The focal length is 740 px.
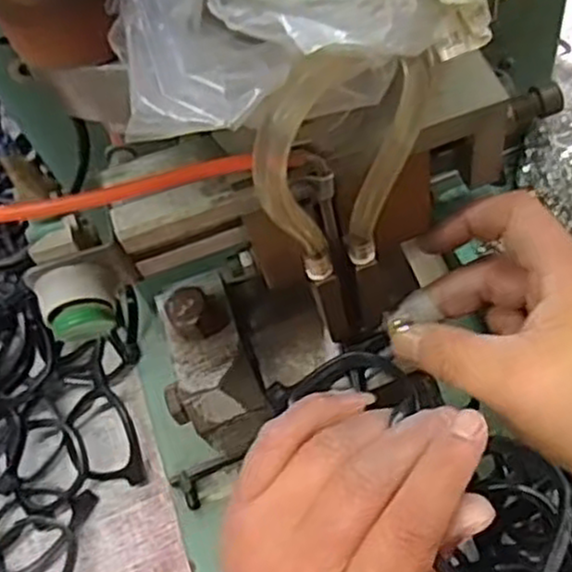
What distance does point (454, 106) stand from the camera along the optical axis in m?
0.225

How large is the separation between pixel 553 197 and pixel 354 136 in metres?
0.274

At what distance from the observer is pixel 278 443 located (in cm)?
26.5

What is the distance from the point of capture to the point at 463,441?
0.763ft

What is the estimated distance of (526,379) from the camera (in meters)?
0.250

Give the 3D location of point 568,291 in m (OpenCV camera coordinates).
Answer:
(0.100, 0.002, 0.249)

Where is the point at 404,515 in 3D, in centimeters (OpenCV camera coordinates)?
(3.6, 6.8, 22.3)

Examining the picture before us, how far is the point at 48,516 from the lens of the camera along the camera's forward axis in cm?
48.9

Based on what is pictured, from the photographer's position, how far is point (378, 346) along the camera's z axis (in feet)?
0.982

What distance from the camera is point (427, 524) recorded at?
222mm

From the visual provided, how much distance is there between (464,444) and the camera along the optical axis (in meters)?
0.232

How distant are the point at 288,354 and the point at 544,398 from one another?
11.5 cm

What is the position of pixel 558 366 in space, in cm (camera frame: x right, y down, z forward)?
(9.4, 2.8, 24.5)

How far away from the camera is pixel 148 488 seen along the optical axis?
0.494 meters

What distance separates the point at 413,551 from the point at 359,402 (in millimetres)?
69
